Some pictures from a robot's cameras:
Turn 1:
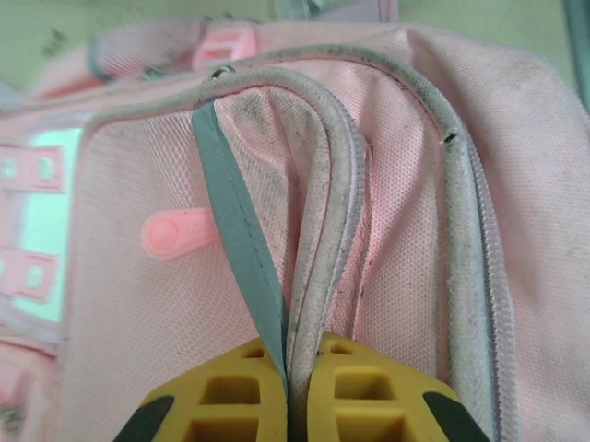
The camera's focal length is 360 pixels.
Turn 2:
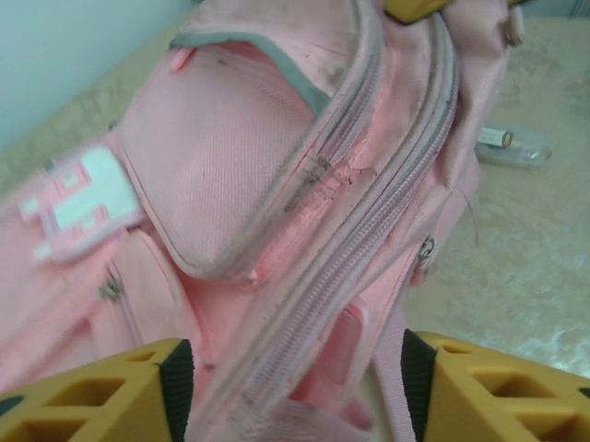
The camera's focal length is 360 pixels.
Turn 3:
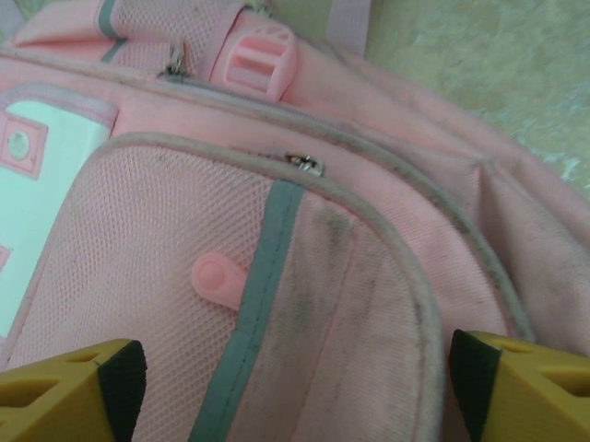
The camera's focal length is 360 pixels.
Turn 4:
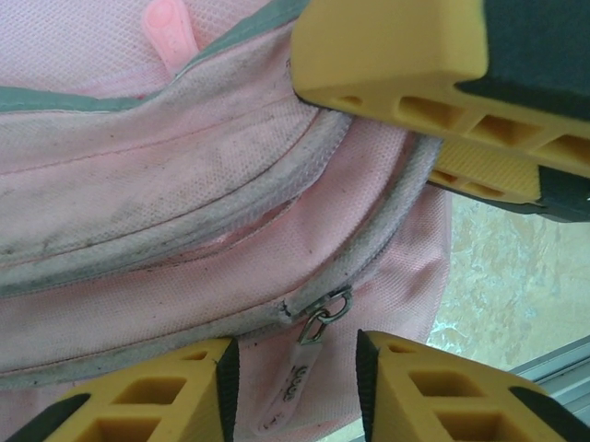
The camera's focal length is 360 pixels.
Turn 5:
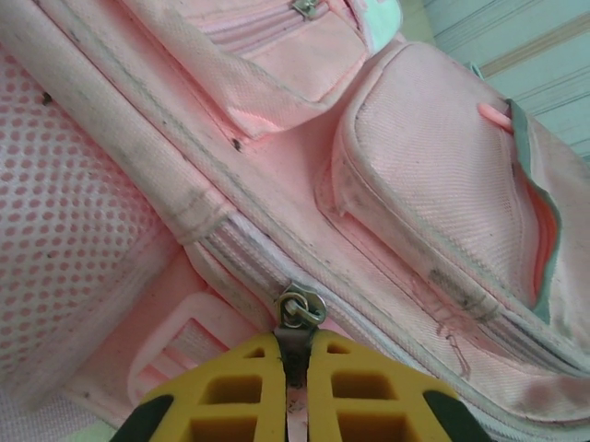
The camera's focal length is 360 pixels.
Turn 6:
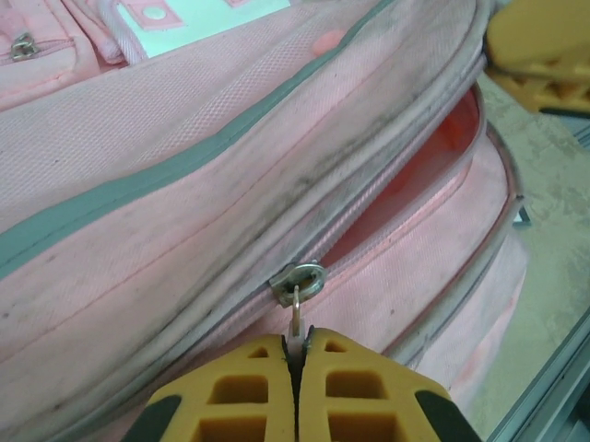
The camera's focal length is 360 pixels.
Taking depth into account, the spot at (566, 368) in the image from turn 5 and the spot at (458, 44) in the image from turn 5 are 0.766 m apart.
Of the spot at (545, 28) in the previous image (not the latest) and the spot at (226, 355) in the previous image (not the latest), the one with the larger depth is the spot at (545, 28) in the previous image (not the latest).
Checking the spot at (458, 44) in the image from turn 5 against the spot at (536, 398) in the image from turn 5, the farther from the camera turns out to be the spot at (458, 44) in the image from turn 5.
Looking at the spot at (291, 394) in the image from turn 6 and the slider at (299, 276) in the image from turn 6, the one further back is the slider at (299, 276) in the image from turn 6.
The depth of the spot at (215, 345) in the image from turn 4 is 0.083 m.
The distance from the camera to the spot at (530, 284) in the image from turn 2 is 0.269 m.
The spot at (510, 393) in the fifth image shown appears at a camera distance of 0.124 m.
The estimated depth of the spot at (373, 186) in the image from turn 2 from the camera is 0.132 m.
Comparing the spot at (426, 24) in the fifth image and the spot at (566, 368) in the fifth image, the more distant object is the spot at (426, 24) in the fifth image.
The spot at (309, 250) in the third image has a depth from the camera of 0.096 m.
